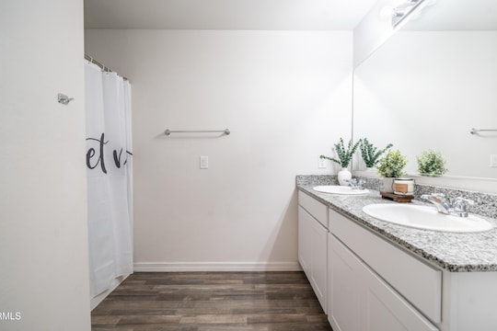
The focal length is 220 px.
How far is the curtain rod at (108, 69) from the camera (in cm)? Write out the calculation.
Edge pixels: (84, 54), (128, 80)
Actual size ≈ 40.5 cm
Apparent size = sqrt((128 - 84)^2 + (80 - 54)^2) = 51 px
Distance from the camera = focal length * actual size / apparent size = 220 * 40.5 / 51 = 174.7 cm
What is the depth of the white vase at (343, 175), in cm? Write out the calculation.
Edge pixels: (344, 167), (344, 185)
Actual size ≈ 16.4 cm
Apparent size = 185 - 167 = 18 px
Distance from the camera = focal length * actual size / apparent size = 220 * 16.4 / 18 = 200.4 cm
